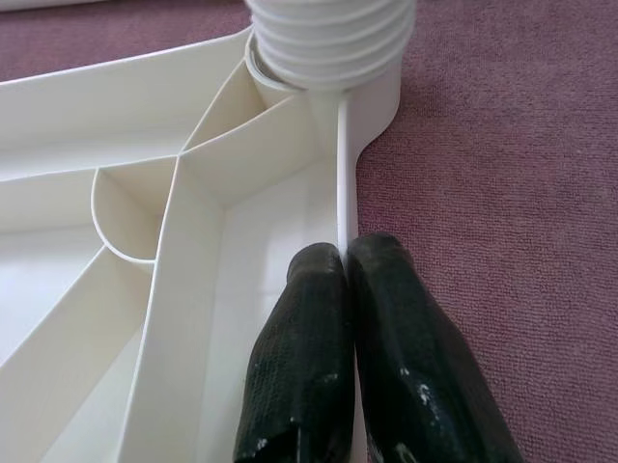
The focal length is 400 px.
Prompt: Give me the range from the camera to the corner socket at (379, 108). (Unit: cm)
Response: Estimated at 14 cm.

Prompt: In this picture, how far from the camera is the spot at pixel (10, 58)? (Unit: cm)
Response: It's about 29 cm away.

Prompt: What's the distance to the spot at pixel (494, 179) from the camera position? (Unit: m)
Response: 0.14 m from the camera.

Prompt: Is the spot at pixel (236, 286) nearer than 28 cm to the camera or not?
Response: yes

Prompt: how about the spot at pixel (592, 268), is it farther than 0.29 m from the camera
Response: no

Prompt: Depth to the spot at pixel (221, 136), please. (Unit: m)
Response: Depth: 0.14 m.

